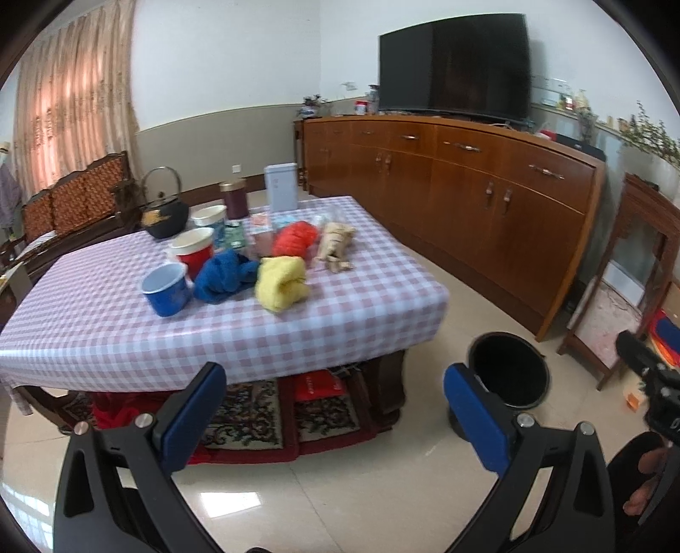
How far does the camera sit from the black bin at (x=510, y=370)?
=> about 586 mm
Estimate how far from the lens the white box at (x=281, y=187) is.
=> about 639 mm
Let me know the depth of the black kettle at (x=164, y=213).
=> about 539 mm
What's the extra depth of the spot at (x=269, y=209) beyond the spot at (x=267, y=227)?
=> about 229 mm
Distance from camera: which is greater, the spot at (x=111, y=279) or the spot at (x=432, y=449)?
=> the spot at (x=432, y=449)
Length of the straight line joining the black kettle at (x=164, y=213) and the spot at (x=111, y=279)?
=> about 216 mm
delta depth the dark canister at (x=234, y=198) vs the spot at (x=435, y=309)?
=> about 250 mm
